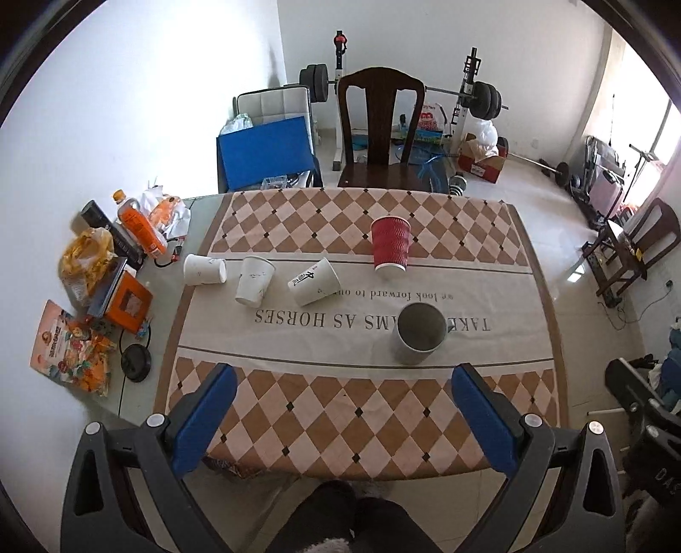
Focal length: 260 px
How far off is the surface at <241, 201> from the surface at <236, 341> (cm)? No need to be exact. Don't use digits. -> Forty-three centimetres
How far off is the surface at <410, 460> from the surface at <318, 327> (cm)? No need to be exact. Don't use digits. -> Thirty-one centimetres
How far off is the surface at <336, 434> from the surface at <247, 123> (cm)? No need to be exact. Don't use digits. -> One hundred thirty-nine centimetres
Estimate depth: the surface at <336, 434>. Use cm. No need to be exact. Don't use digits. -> Forty centimetres
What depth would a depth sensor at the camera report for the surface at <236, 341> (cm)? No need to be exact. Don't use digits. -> Forty-nine centimetres
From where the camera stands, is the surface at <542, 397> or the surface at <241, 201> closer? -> The surface at <542, 397>
